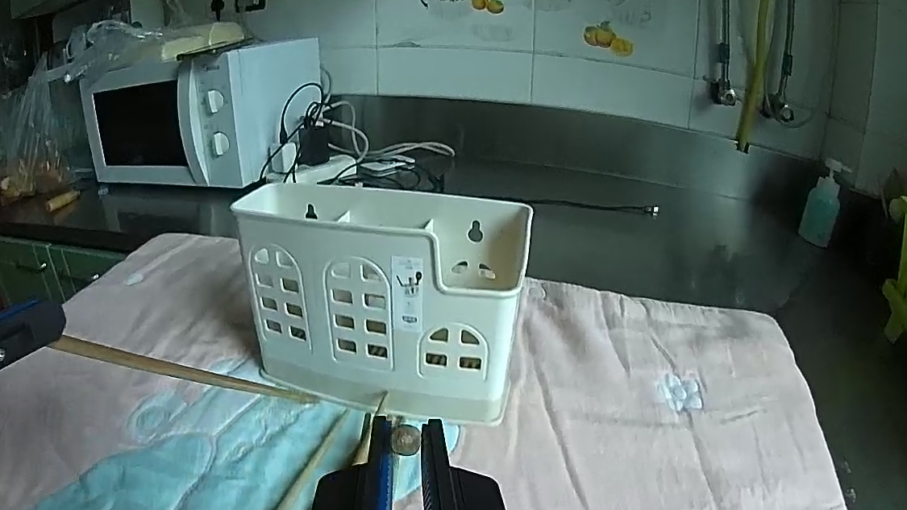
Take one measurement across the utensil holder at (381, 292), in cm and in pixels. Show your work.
Physical size ≈ 15.3 cm
Opposite edges: (357, 402), (386, 190)
Size in the image = sqrt((386 - 357)^2 + (402 - 190)^2) = 214 px
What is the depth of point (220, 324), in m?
0.45
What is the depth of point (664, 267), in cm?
57.4
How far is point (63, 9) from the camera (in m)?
0.92
